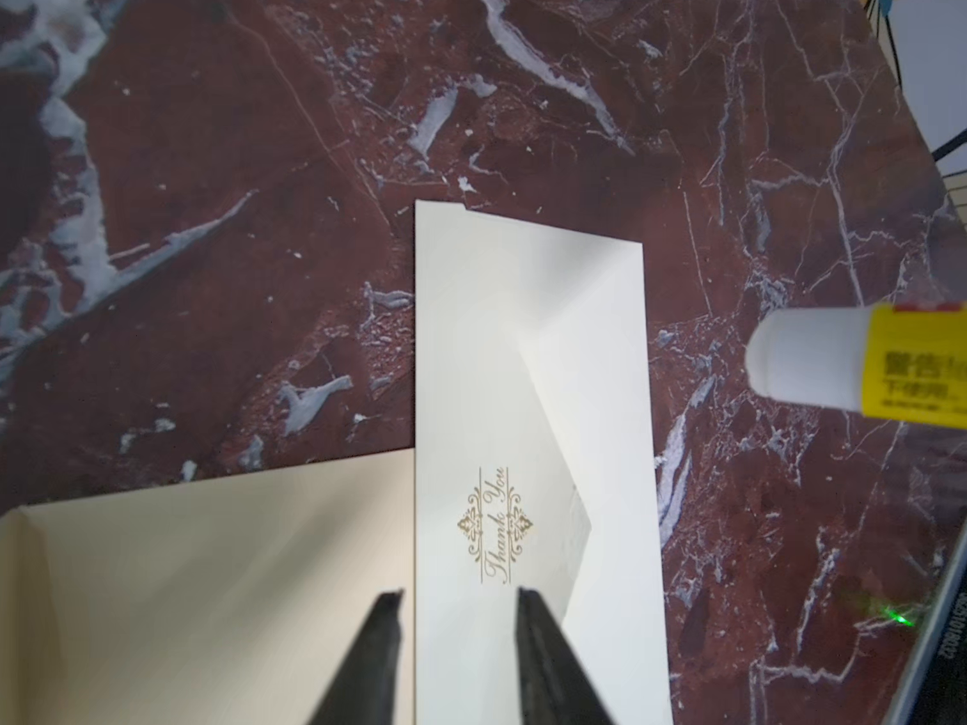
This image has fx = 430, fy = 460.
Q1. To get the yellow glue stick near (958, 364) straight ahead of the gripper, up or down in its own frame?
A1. up

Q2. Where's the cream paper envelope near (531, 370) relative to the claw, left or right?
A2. right

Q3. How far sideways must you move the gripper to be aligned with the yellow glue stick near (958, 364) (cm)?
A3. right: 10.0 cm

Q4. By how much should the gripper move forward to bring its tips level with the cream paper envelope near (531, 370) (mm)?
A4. 93 mm

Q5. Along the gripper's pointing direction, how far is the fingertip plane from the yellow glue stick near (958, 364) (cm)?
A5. 1.4 cm

